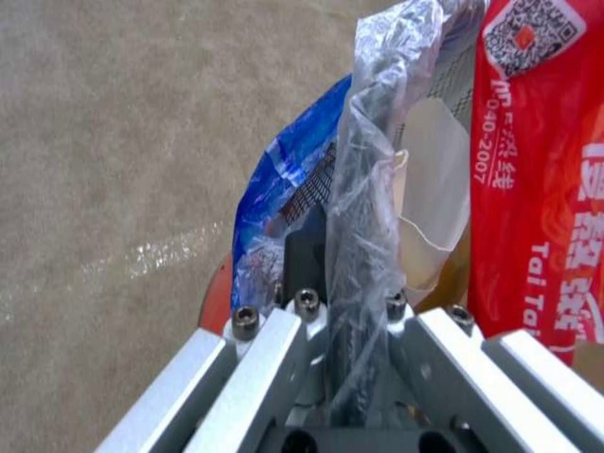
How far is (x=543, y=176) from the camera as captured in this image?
0.319 feet

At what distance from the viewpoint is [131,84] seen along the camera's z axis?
63.2 centimetres

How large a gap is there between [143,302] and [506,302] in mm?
476

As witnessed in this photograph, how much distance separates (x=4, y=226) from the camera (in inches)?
17.47

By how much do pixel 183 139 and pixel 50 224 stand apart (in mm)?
248

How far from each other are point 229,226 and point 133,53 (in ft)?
1.28

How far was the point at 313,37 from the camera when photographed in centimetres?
92.5

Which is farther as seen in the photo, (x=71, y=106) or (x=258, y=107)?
(x=258, y=107)

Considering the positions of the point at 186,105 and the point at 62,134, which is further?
the point at 186,105

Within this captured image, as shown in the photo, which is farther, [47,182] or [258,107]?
[258,107]

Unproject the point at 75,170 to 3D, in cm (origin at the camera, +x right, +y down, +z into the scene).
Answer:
(-38.7, -6.9, 51.5)

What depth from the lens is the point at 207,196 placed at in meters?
0.58

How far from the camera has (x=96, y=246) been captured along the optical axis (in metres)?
0.47

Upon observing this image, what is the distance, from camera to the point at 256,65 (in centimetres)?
78.7

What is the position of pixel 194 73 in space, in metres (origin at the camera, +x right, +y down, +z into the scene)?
(-0.250, -0.263, 0.705)

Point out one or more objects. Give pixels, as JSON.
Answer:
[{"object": "blue wrapper", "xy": [283, 170]}]

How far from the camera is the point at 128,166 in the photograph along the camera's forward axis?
55.1 centimetres

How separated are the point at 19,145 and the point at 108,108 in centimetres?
14.6
